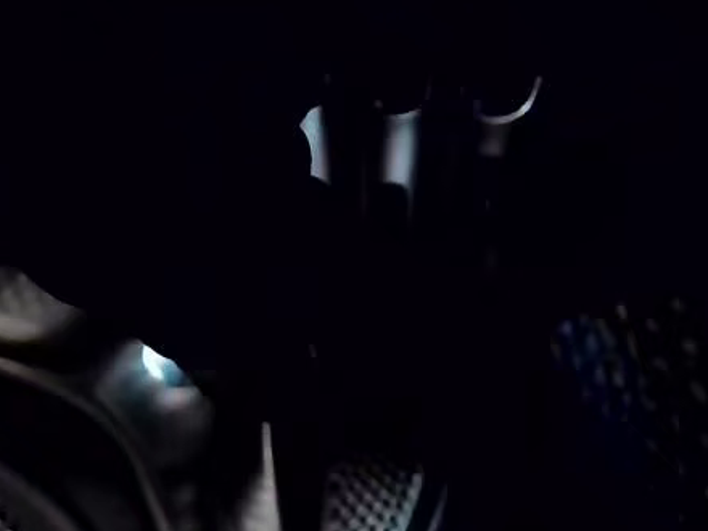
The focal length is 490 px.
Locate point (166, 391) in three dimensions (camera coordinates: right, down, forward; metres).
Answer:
(-0.024, 0.016, 0.064)

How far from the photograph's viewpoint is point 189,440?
0.205ft

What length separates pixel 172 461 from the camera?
2.40 inches

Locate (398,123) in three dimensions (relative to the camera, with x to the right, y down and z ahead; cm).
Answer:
(0.7, -2.3, 7.6)

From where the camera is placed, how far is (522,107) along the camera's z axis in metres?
0.07

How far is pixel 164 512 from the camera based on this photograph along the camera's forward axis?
0.198 feet

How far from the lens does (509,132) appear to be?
0.269 feet

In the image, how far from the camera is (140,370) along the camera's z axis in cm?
6.3

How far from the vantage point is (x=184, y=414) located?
6.3 centimetres

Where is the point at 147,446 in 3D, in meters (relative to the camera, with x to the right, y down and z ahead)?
(-0.025, 0.022, 0.060)

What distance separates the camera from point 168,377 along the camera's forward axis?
0.07 m

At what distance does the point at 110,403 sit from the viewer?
58mm
